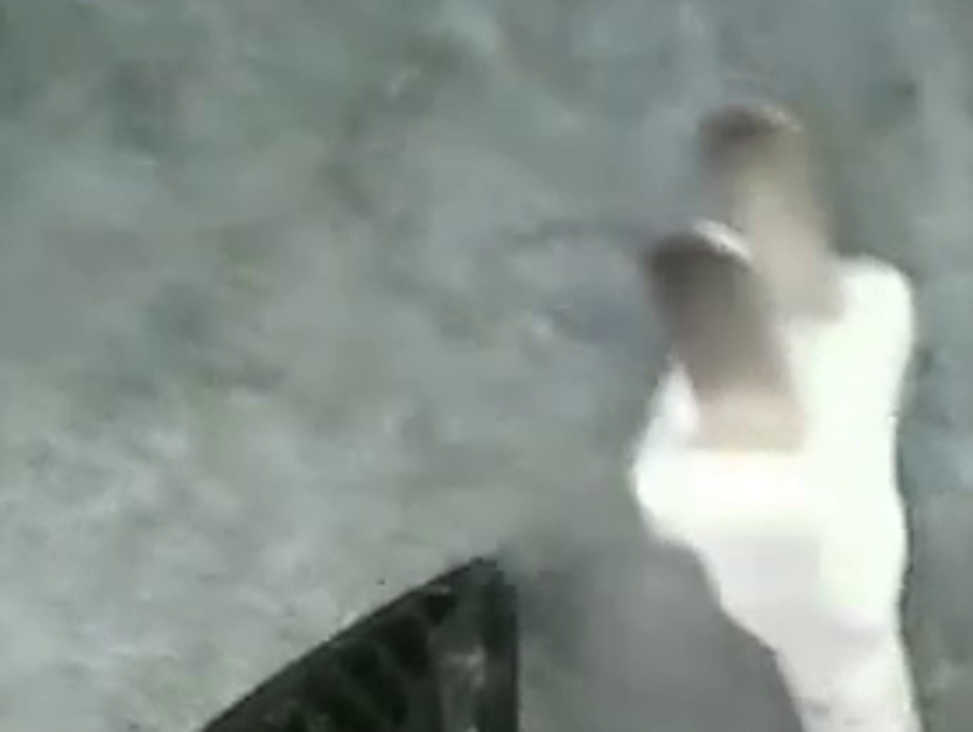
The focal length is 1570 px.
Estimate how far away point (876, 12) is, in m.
0.102
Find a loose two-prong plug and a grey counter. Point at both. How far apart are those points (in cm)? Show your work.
Loose two-prong plug: pixel (775, 453), depth ~ 10.1 cm
Grey counter: pixel (19, 50), depth ~ 10.2 cm
Difference in the image plane ~ 5.5 cm
Depth difference = 10.2 - 10.1 = 0.1 cm
Distance = sqrt(difference in the image plane**2 + depth difference**2) = sqrt(5.5**2 + 0.1**2) = 5.5 cm
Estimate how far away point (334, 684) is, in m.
0.107
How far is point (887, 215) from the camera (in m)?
0.108
